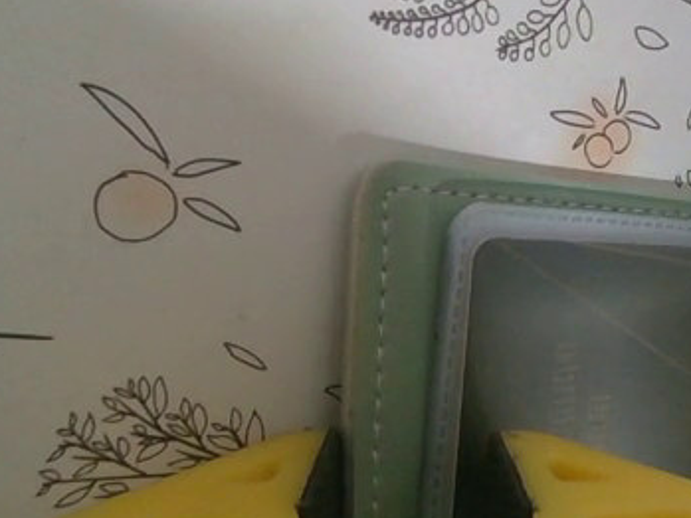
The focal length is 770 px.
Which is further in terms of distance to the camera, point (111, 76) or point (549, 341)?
point (549, 341)

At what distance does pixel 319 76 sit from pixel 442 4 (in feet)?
0.06

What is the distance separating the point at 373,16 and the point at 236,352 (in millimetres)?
43

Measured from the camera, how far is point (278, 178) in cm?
9.0

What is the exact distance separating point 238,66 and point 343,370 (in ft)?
0.13

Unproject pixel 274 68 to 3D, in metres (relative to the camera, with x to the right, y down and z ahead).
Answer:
(-0.008, -0.022, 0.088)

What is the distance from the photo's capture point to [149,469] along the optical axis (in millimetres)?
90

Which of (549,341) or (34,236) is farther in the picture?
(549,341)

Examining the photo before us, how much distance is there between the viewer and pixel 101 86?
0.08 m

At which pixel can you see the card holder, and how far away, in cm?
(396, 281), 9.6 cm

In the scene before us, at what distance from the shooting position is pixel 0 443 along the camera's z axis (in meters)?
0.08

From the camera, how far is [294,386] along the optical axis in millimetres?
95

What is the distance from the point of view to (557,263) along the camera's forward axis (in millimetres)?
102

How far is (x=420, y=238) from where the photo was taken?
9.6cm

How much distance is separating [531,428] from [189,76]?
63 millimetres

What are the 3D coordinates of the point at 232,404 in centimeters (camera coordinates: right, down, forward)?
(-1.3, 1.7, 9.3)

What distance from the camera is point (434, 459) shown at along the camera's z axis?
0.326 feet

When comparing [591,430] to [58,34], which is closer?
[58,34]
